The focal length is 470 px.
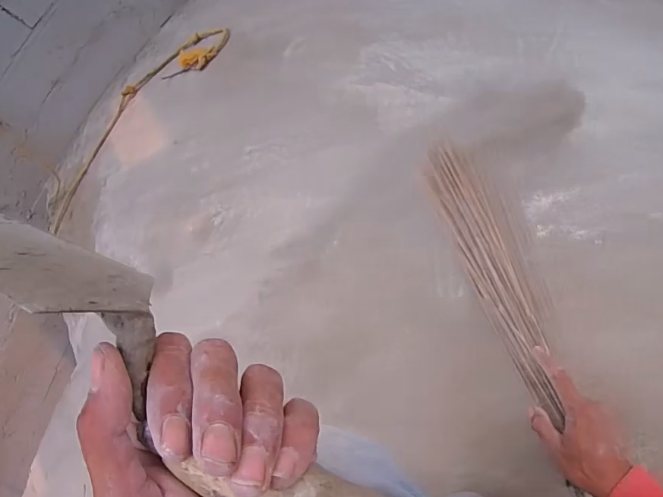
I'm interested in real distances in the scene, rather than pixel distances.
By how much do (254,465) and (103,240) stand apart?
1.21 meters

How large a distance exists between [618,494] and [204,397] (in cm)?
41.8

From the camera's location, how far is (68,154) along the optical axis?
151.4 centimetres

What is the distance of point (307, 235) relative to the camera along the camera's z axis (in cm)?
80.2

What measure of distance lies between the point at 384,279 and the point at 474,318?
15.1 centimetres

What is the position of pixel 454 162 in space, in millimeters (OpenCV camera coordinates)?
(165, -122, 628)

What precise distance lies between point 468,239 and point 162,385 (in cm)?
47.7

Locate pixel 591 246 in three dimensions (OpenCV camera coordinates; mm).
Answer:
(350, -11, 565)

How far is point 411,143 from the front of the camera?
765mm

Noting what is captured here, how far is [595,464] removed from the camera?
368 millimetres

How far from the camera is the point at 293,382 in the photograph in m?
0.74

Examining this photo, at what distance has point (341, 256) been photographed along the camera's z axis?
2.465 ft

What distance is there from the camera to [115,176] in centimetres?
123.9

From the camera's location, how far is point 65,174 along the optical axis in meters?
1.48

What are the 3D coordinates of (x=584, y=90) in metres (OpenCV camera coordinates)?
(0.385, -0.273, 0.645)

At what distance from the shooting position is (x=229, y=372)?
153 millimetres
